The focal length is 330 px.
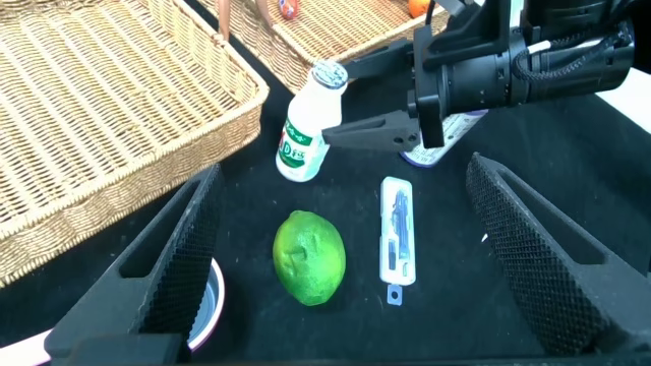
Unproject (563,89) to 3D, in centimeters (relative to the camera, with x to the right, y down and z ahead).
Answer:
(17.3, -6.5, 23.0)

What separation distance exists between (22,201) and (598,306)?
0.382m

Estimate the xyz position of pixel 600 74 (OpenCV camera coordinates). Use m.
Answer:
(0.190, -0.072, 0.219)

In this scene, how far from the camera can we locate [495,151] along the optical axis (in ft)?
1.606

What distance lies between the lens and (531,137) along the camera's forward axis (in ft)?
1.731

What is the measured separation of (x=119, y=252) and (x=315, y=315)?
18.8cm

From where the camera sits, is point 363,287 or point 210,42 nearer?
point 363,287

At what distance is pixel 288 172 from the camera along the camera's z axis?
366mm

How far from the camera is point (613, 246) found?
451 mm

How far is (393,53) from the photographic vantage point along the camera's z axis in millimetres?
308

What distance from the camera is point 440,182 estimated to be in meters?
0.434

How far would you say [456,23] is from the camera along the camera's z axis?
0.778 feet

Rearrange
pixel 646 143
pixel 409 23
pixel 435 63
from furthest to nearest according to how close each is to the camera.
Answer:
1. pixel 646 143
2. pixel 409 23
3. pixel 435 63

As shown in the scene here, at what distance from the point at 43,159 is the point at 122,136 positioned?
70 millimetres

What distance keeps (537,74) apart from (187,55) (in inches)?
15.22

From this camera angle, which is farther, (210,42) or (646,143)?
(646,143)

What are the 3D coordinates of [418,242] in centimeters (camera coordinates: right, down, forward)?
(11.5, 7.0, 37.9)

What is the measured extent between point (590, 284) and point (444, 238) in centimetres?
33.2

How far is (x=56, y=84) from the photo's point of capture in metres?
0.349

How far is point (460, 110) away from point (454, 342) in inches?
9.09

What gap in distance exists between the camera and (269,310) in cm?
30.1

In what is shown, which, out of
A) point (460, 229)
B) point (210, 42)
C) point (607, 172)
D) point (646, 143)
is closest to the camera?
point (210, 42)

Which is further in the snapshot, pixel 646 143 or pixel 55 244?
pixel 646 143
